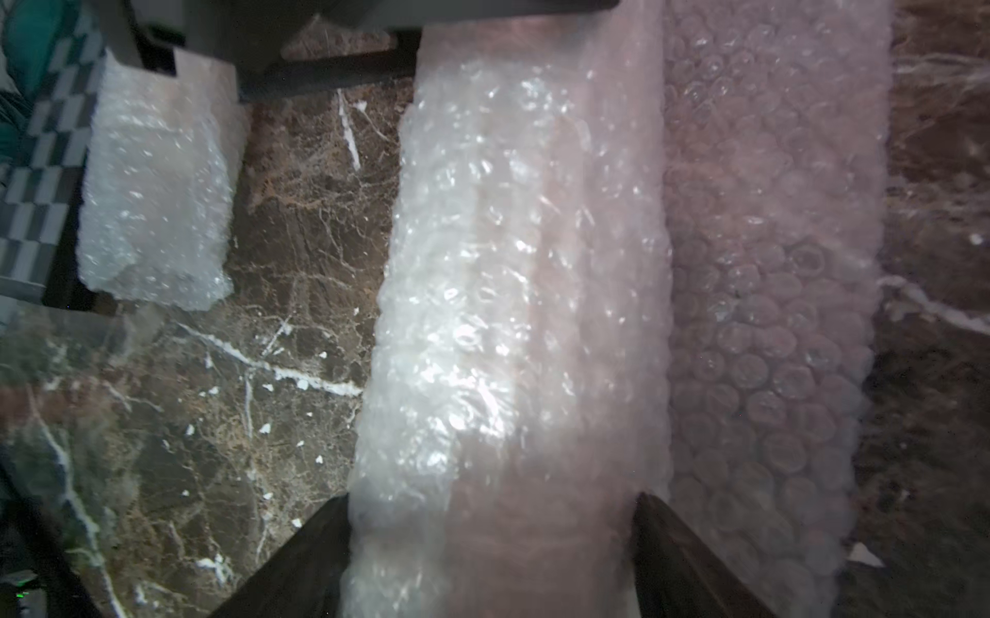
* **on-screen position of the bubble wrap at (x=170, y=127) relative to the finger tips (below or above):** above
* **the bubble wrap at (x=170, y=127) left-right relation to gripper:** left
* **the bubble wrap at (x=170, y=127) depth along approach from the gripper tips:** 16.5 centimeters
